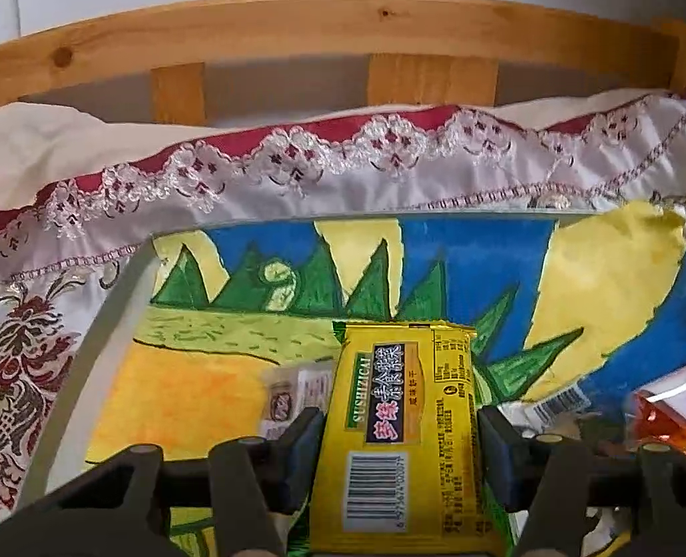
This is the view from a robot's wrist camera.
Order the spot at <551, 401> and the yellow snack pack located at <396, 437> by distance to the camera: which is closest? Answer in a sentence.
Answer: The yellow snack pack located at <396, 437> is nearer.
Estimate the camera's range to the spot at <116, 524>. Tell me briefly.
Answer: Roughly 64 millimetres from the viewpoint.
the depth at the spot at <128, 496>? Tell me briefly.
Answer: Close to 74 millimetres.
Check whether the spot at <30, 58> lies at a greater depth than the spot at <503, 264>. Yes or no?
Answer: yes
